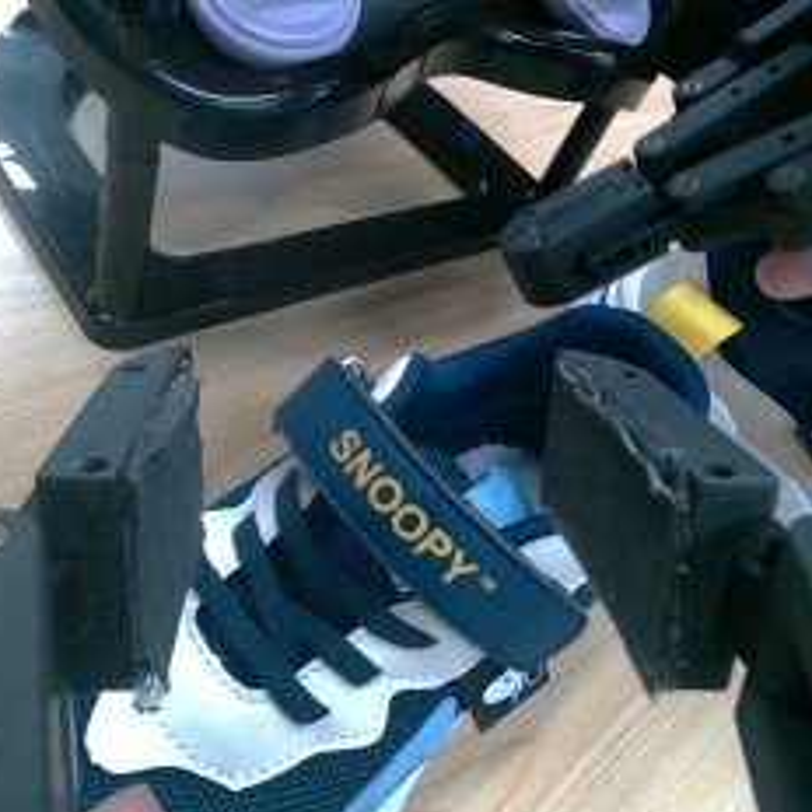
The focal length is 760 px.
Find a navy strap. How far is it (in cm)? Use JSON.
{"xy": [435, 544], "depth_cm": 15.8}
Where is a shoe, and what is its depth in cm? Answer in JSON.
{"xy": [390, 596], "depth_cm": 17.0}
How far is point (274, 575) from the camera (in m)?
0.172
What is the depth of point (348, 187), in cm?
38.5
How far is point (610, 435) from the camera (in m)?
0.093
